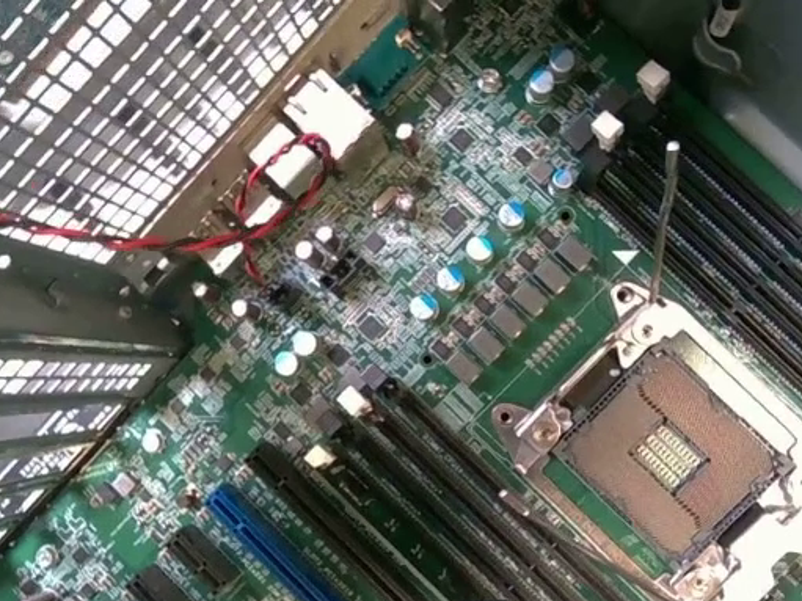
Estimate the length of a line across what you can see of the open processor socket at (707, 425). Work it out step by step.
True span ≈ 6.3 cm
Endpoints: (625, 515), (755, 374)
Span in the image = √((755 - 625)² + (515 - 374)²) = 192 px
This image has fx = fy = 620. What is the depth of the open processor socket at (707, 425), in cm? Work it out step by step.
Distance from the camera = focal length · true span / span in the image = 620 · 6.3 / 192 = 20.3 cm
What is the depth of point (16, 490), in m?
0.199
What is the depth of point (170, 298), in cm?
21.3
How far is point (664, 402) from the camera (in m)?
0.203
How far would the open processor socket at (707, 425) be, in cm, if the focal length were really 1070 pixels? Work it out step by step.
Distance from the camera = focal length · true span / span in the image = 1070 · 6.3 / 192 = 35.1 cm
